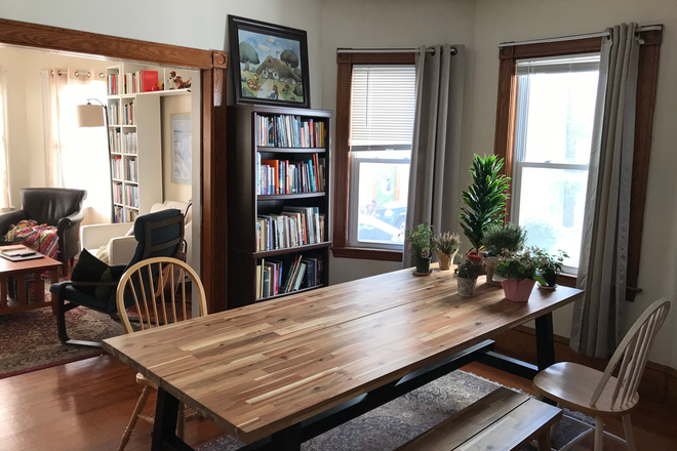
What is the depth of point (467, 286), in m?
2.699
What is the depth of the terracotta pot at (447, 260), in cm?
325.9
